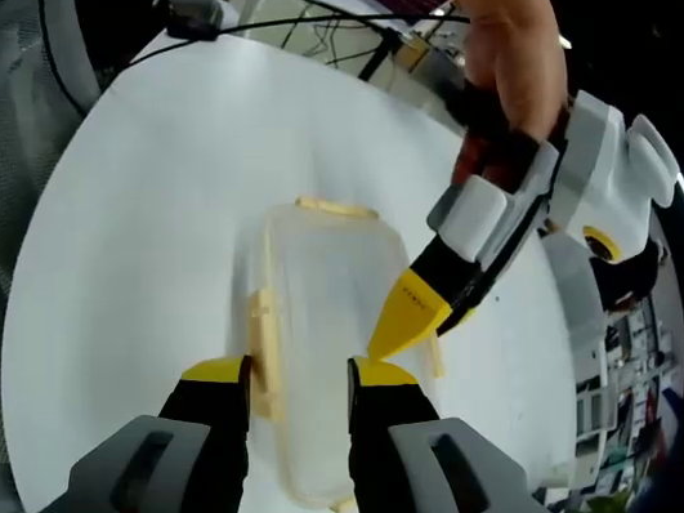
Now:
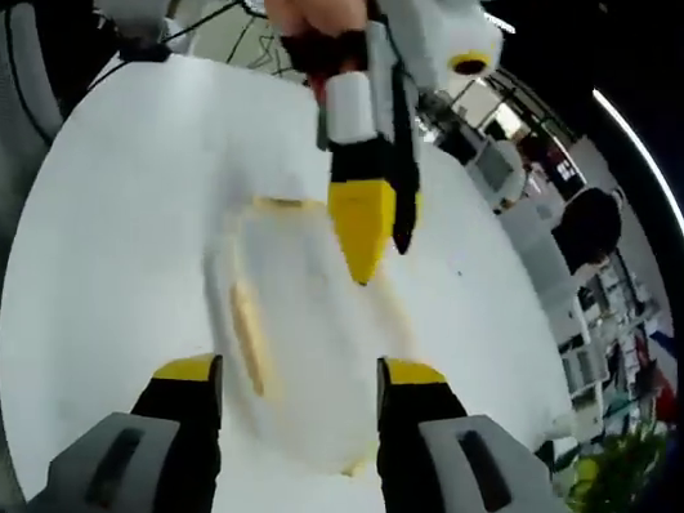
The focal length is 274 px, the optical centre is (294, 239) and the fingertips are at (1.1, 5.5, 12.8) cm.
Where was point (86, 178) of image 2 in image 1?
[119, 156]
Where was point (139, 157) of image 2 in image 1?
[178, 139]
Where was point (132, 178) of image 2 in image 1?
[168, 160]
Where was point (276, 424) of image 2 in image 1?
[277, 448]
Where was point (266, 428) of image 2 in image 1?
[266, 450]
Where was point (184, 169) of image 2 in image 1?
[227, 157]
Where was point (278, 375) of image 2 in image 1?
[292, 396]
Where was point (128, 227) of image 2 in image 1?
[158, 211]
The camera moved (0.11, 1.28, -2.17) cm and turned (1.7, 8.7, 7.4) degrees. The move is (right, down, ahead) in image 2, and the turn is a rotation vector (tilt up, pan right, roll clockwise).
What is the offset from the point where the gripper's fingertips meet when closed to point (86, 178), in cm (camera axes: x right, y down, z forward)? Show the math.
Match in image 1: (119, 156)
Lens distortion: too large to triangulate
Estimated depth ≈ 20.0 cm
Right of the camera ≈ -19.8 cm
Down from the camera ≈ -5.8 cm
From the fingertips = (right, down, depth) − fingertips = (-19.8, -5.8, 20.0) − (1.1, 5.5, 12.8) = (-20.9, -11.3, 7.2) cm
If I closed now, would that point be between the fingertips? no
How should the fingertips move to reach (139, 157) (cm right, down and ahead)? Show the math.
Match in image 1: (178, 139)
Lens distortion: too large to triangulate
Estimated depth ≈ 24.3 cm
Right of the camera ≈ -16.2 cm
Down from the camera ≈ -8.5 cm
From the fingertips = (right, down, depth) − fingertips = (-16.2, -8.5, 24.3) − (1.1, 5.5, 12.8) = (-17.3, -14.0, 11.5) cm
If I closed now, would that point be between the fingertips? no
